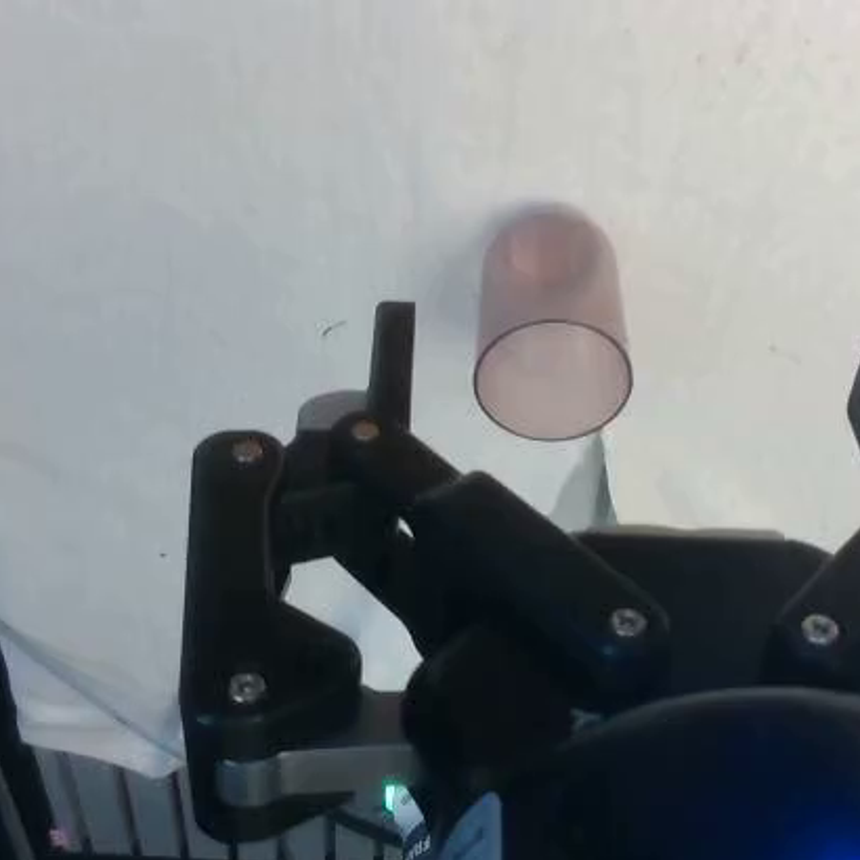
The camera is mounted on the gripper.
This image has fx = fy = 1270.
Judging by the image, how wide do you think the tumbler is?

6.2 centimetres

